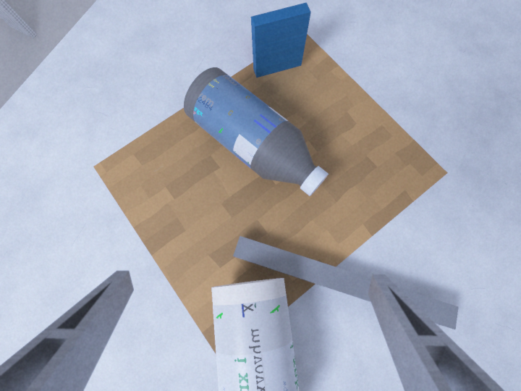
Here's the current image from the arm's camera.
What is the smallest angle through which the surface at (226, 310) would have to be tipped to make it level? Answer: about 34°
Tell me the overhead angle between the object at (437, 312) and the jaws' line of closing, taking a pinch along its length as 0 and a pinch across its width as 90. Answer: about 17°
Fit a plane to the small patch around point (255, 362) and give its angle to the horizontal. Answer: about 3°
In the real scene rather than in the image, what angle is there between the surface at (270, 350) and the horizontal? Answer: about 24°
